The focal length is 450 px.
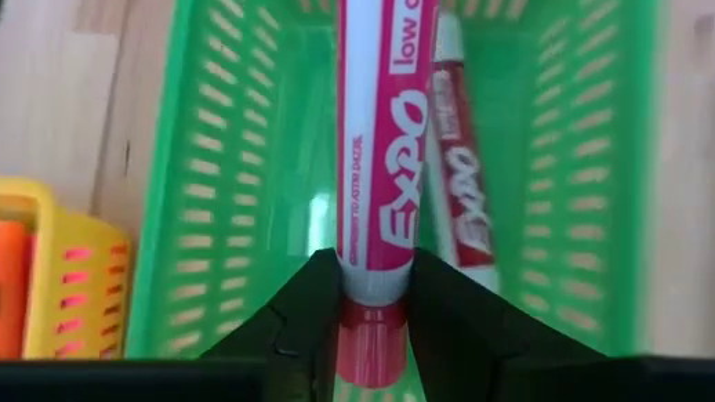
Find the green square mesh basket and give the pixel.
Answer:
(222, 148)

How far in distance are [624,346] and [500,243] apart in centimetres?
6.0

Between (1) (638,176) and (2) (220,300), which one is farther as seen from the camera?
(2) (220,300)

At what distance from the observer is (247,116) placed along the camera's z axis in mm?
145

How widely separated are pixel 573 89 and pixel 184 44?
105 mm

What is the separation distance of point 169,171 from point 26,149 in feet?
0.373

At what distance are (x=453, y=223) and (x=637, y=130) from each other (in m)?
0.053

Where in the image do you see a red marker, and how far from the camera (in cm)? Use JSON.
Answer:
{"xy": [463, 176], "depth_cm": 13.5}

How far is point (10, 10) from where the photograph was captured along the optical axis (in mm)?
184

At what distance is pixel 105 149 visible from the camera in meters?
0.174

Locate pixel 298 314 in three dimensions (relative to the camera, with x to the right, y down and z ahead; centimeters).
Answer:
(-0.9, 1.8, 7.1)

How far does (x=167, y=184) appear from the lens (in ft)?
0.361

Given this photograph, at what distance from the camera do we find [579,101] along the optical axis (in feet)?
0.400

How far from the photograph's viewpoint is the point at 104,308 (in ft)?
0.479

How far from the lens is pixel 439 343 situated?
0.081 meters

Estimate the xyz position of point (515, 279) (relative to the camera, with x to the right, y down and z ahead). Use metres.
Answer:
(0.052, 0.026, 0.151)

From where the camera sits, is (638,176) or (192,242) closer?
(638,176)

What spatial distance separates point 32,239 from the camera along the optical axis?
14.9 cm
